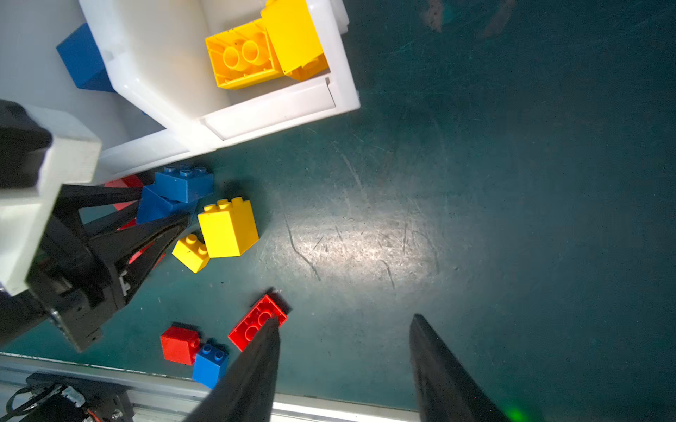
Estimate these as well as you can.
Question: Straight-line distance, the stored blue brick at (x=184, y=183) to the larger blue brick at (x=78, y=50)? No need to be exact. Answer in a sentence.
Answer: Measured point to point, the stored blue brick at (x=184, y=183) and the larger blue brick at (x=78, y=50) are 12 cm apart.

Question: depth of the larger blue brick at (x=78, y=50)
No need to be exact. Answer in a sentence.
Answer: The distance from the camera to the larger blue brick at (x=78, y=50) is 18 cm.

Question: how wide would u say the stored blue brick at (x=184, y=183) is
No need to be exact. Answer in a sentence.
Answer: In reality, the stored blue brick at (x=184, y=183) is 3 cm wide.

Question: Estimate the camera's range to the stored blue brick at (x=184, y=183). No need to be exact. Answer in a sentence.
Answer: The distance from the camera to the stored blue brick at (x=184, y=183) is 20 cm.

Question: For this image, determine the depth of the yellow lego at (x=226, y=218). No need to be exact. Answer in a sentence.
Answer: The distance between the lens and the yellow lego at (x=226, y=218) is 20 cm.

